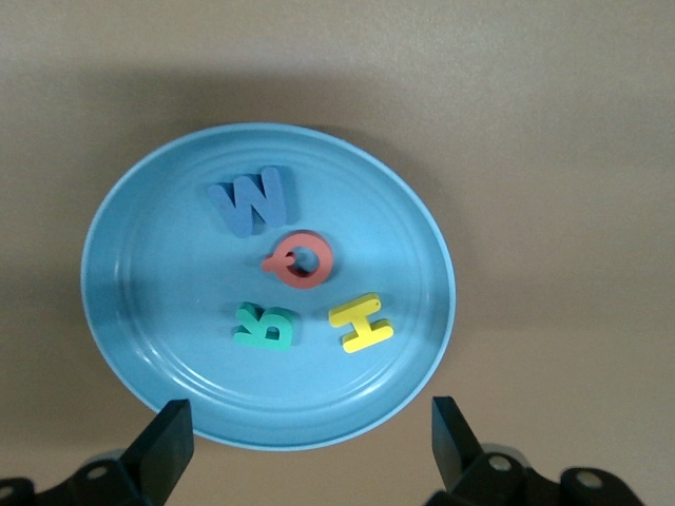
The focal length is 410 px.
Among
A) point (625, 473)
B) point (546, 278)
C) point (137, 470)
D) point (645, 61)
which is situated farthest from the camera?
point (625, 473)

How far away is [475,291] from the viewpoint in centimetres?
24.1

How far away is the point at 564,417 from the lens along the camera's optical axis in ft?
0.913

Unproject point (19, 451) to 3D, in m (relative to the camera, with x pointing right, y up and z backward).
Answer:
(-0.226, -0.139, -0.286)

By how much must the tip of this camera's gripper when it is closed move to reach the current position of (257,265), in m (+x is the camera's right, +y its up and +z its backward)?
(-0.035, 0.054, -0.066)

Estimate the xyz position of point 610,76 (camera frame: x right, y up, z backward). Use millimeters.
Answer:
(132, 87, -197)

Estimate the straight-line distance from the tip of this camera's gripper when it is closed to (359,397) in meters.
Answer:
0.100

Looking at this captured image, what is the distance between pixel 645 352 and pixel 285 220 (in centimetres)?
24.2

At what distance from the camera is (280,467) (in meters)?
0.294

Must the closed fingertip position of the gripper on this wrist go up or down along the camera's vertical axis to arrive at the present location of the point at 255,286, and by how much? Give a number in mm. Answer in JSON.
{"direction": "up", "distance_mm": 42}

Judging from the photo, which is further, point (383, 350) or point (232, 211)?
point (383, 350)

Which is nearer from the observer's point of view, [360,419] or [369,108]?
[369,108]

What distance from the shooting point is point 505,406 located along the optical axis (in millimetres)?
274

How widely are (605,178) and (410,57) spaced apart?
0.403 feet

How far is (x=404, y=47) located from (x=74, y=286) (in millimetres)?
225

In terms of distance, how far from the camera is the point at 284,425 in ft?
0.852

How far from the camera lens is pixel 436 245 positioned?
0.206 meters

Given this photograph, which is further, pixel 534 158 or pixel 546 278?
pixel 546 278

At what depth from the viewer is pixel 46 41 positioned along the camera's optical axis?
0.623ft

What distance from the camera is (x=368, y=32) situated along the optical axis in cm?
19.0

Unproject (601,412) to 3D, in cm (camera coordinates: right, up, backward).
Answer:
(17.9, -10.8, -27.7)

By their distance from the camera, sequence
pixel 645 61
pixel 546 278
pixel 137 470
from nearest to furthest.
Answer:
pixel 137 470
pixel 645 61
pixel 546 278

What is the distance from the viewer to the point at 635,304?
0.245 metres

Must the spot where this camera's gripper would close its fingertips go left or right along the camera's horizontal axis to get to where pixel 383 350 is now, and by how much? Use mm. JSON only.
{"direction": "right", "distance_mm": 37}

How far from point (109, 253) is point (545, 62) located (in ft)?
0.784

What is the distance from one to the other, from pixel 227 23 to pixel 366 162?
0.300 ft

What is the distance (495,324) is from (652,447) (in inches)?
6.45
